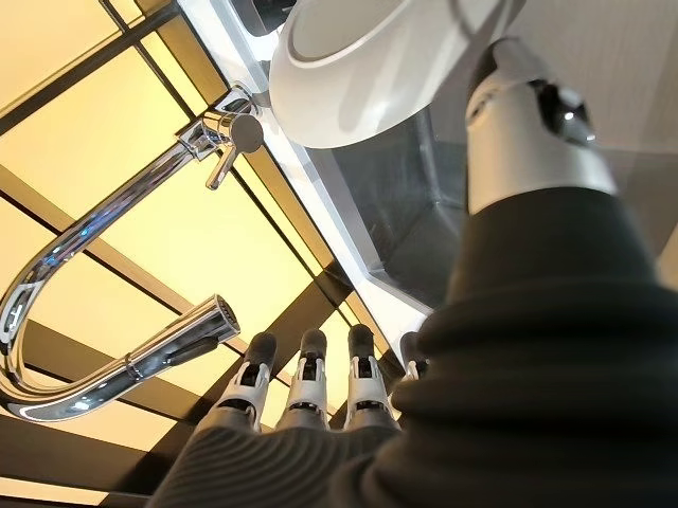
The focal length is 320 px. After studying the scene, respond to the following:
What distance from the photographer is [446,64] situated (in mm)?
152

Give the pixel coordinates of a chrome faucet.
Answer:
(91, 224)

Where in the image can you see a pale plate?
(371, 64)
